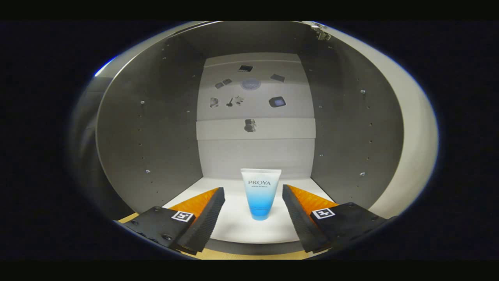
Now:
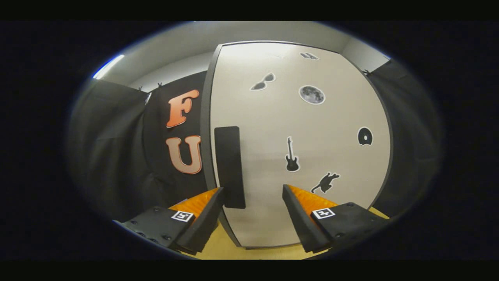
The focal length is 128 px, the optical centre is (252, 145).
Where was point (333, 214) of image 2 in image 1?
on the gripper
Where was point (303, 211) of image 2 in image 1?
on the gripper
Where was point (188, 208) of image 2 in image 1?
on the gripper
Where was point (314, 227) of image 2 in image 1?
on the gripper
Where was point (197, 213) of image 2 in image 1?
on the gripper
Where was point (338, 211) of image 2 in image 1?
on the gripper
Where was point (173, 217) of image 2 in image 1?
on the gripper
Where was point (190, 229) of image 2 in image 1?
on the gripper
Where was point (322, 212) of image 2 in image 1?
on the gripper
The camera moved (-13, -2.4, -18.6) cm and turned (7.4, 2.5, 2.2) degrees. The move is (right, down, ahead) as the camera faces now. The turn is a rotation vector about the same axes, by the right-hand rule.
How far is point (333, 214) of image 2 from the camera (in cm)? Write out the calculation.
In image 1: it moves with the camera, so can't triangulate
Estimated depth ≈ 6.7 cm
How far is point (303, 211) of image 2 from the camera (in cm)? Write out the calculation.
In image 1: it moves with the camera, so can't triangulate
Estimated depth ≈ 8.8 cm
